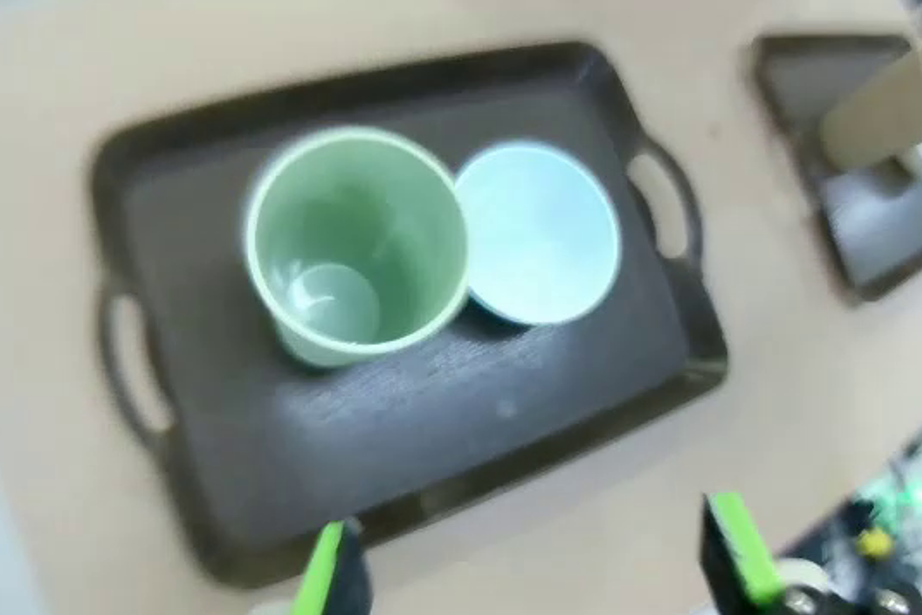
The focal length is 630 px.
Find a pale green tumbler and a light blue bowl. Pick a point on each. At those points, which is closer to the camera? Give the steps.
Pale green tumbler: pixel (352, 224), depth ~ 31.6 cm
Light blue bowl: pixel (540, 216), depth ~ 37.6 cm
Depths: 31.6 < 37.6
Closer: pale green tumbler
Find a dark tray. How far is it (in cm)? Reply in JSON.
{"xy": [276, 448], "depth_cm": 34.6}
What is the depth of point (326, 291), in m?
0.372
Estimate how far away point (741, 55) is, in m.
0.552
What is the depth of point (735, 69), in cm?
54.3
